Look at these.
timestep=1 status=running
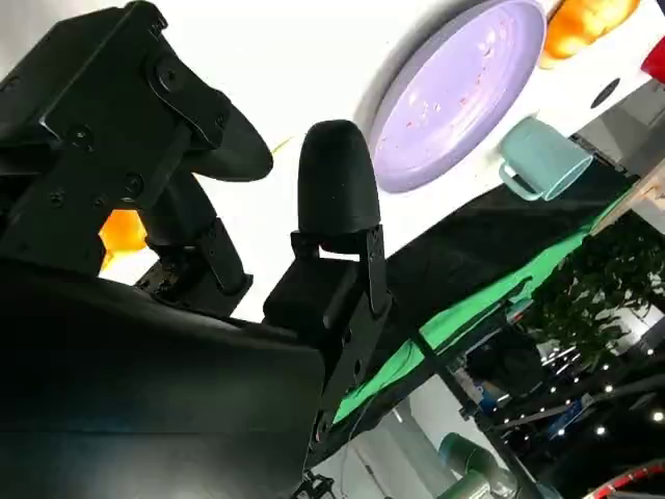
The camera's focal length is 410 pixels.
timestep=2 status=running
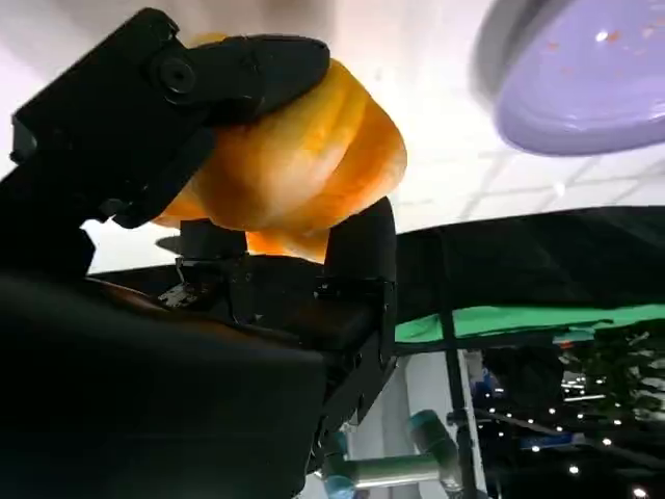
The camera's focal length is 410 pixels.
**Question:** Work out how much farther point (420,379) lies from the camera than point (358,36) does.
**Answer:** 143.1 centimeters

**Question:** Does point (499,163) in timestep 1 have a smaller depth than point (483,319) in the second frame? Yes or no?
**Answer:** yes

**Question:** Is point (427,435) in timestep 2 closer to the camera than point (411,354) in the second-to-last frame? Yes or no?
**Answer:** no

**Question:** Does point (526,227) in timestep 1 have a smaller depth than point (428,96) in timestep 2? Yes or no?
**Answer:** no

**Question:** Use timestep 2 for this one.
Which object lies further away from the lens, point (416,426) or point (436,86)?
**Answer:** point (416,426)

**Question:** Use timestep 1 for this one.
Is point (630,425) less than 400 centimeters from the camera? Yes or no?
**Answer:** no

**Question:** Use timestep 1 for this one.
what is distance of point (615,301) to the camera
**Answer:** 359.1 centimeters

